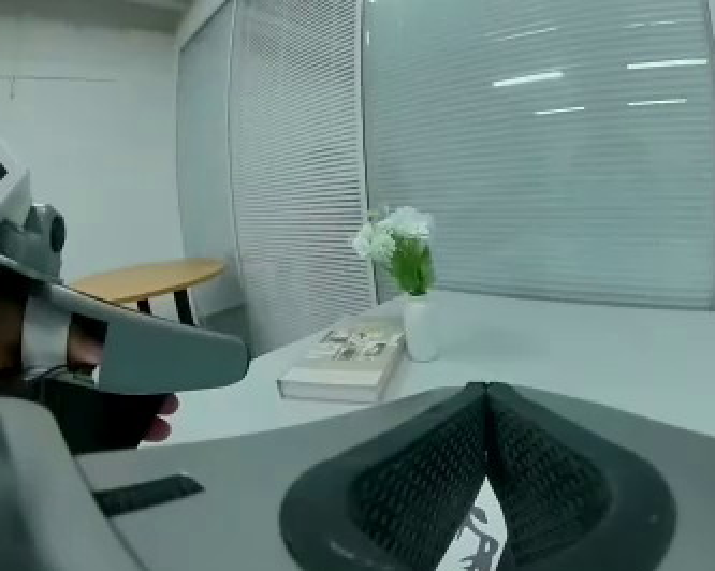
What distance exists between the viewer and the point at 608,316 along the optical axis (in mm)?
585

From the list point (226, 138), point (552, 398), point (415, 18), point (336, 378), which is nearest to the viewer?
point (552, 398)

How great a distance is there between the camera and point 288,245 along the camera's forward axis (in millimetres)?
1568

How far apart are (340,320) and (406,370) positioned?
8.75 inches

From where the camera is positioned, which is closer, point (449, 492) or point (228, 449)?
point (449, 492)

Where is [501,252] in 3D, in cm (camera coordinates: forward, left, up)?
(83.0, -38.8, 8.5)

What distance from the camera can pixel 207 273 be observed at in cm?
176.6

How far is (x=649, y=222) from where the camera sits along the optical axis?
1.733 feet

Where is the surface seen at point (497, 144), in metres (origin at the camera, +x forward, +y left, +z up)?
(0.754, -0.354, 0.375)

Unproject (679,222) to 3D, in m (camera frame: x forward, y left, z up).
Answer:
(0.476, -0.704, 0.119)

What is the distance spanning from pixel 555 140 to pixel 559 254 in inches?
11.82

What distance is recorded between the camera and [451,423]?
0.092m

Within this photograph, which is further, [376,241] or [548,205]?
[548,205]

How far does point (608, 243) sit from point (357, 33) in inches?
43.33

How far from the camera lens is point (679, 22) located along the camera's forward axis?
0.328 meters

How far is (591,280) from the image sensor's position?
66.8 centimetres

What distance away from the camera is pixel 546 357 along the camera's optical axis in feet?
1.684

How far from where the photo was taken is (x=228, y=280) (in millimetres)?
2181

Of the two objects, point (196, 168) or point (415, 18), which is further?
point (196, 168)

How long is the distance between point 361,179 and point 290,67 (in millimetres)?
697

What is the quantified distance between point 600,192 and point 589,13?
472 millimetres

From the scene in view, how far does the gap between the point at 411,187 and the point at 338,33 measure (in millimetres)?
712

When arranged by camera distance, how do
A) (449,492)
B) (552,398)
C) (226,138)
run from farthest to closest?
(226,138) → (552,398) → (449,492)
